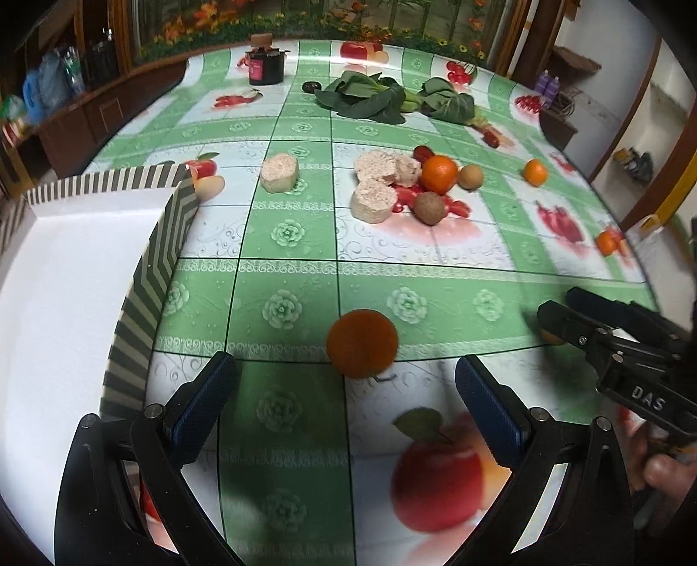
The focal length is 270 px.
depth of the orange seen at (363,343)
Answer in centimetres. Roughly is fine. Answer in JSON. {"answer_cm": 11}
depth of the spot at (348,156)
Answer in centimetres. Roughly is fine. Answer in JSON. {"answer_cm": 22}
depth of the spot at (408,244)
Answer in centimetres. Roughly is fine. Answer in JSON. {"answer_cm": 17}
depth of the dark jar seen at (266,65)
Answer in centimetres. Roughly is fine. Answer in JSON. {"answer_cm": 29}
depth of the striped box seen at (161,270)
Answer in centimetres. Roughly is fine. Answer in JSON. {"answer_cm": 12}
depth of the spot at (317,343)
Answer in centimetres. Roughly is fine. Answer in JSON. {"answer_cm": 13}
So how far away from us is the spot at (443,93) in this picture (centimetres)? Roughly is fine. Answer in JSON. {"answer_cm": 30}
